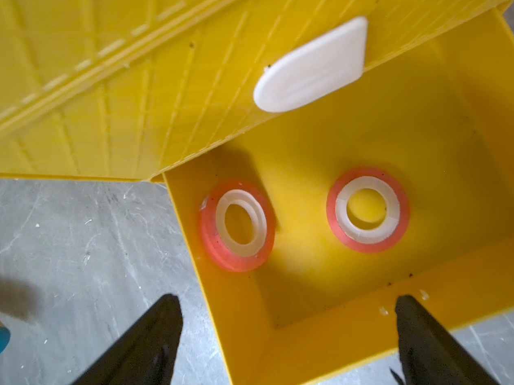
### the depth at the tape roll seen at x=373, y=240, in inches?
7.0 inches.

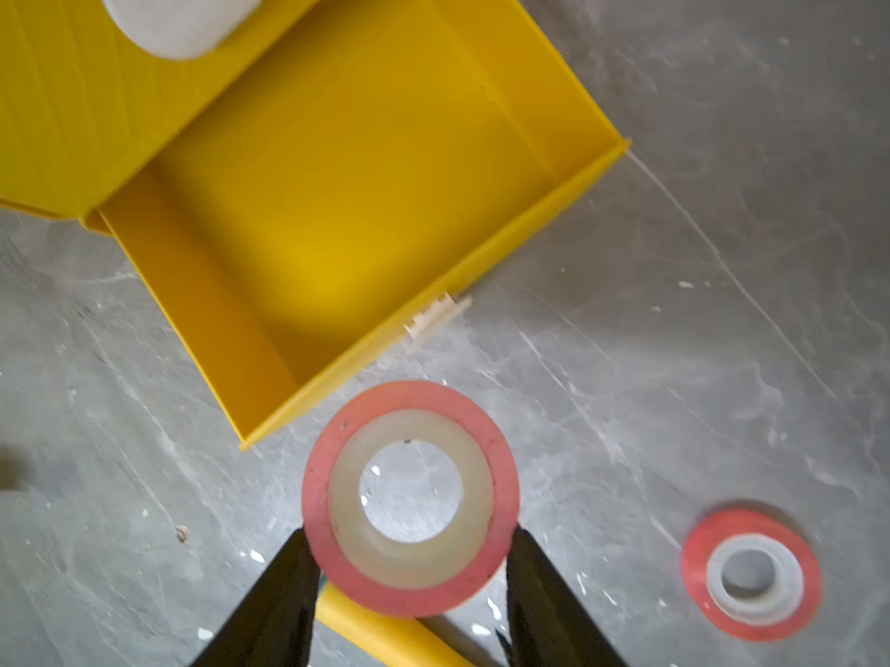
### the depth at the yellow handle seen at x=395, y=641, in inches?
7.5 inches.

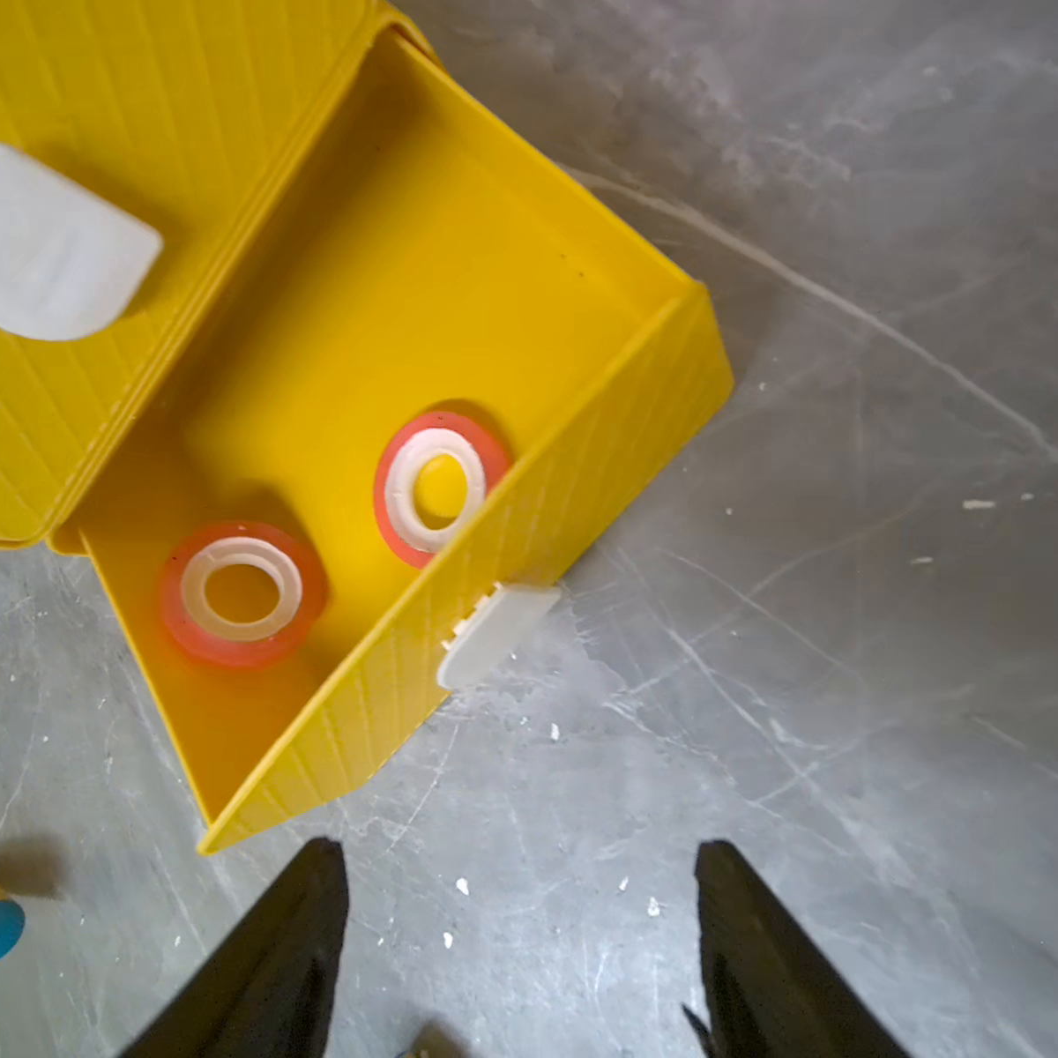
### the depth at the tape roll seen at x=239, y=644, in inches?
8.2 inches.

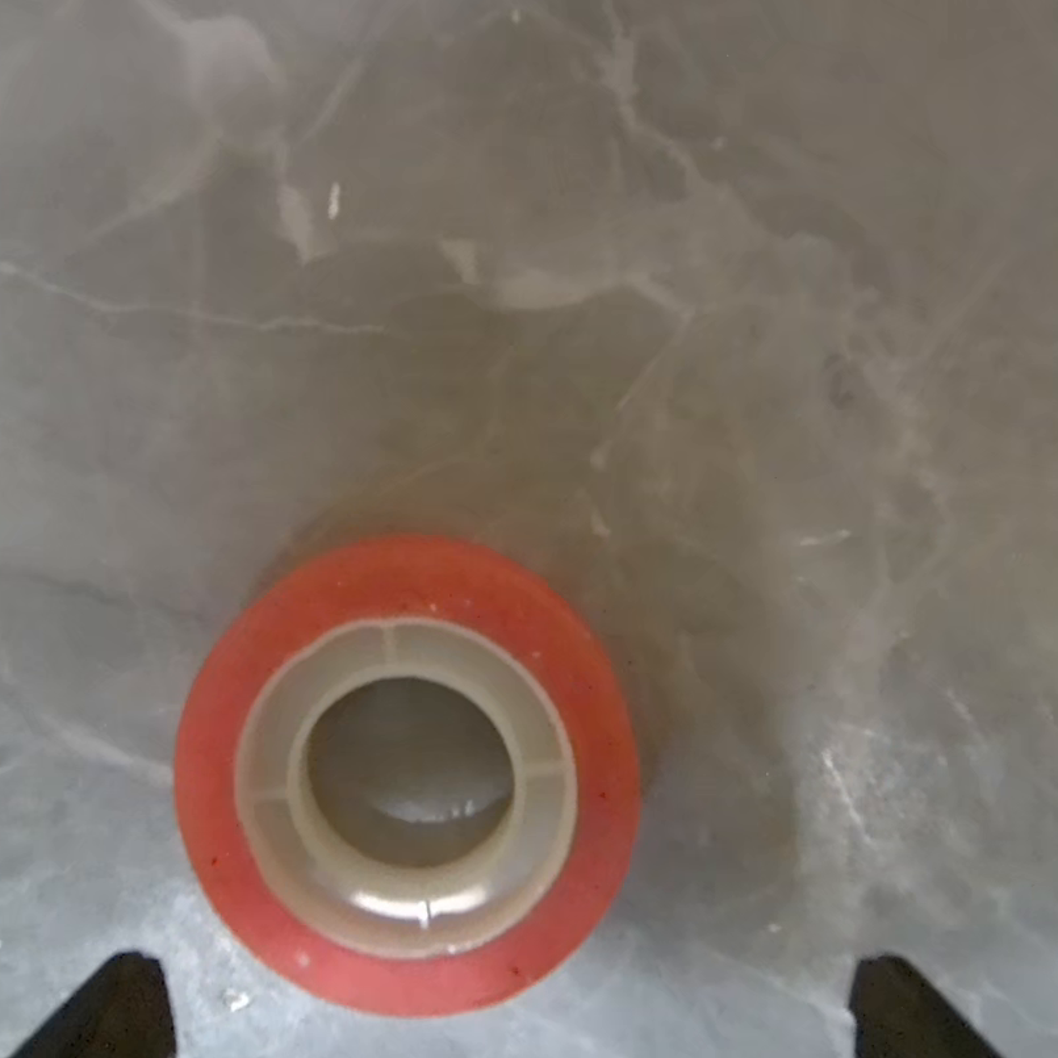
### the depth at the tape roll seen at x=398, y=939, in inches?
4.3 inches.

